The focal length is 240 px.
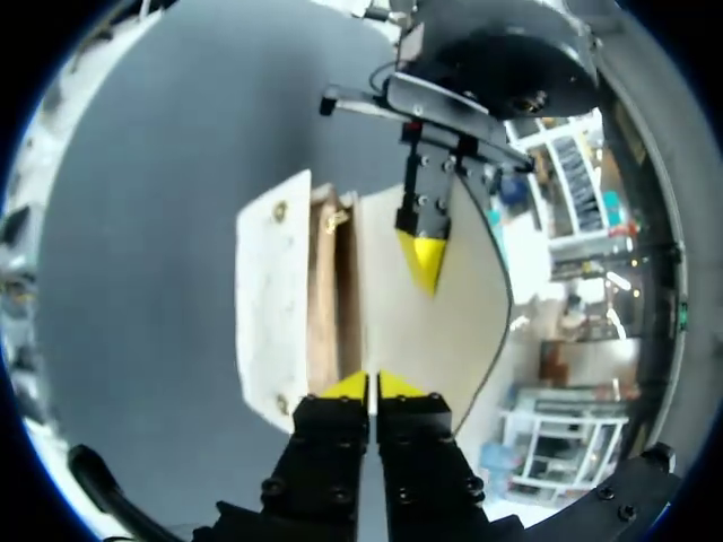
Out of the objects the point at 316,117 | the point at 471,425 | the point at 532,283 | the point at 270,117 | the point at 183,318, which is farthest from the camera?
the point at 471,425

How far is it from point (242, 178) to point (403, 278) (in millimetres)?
228

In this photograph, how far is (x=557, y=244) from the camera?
6.650 feet

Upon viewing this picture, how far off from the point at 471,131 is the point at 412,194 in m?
0.05

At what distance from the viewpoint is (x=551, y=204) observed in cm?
208.3

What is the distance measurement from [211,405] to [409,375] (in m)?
0.21

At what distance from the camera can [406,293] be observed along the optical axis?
160 millimetres

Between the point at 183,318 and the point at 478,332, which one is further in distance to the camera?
the point at 183,318

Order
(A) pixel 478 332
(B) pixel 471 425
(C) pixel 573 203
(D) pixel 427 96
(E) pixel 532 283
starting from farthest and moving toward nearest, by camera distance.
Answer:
(B) pixel 471 425, (C) pixel 573 203, (E) pixel 532 283, (A) pixel 478 332, (D) pixel 427 96

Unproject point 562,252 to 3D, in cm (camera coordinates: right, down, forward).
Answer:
(224.0, -34.6, 220.3)

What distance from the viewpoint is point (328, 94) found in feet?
0.28

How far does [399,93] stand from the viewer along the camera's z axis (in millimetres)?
85

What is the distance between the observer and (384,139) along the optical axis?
1.346 ft

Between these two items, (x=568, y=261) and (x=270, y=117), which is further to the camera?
(x=568, y=261)

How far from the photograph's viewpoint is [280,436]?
0.23 m

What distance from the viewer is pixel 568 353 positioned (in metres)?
2.97

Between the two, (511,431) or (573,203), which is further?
(511,431)

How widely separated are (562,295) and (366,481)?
4.17 metres

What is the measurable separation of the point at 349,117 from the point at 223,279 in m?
0.34

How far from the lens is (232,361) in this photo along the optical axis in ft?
0.70

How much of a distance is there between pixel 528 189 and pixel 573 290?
6.476 feet

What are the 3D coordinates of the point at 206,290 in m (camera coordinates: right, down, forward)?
(-0.173, 0.010, 0.206)

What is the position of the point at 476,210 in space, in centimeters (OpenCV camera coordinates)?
(5.5, -3.8, 11.6)
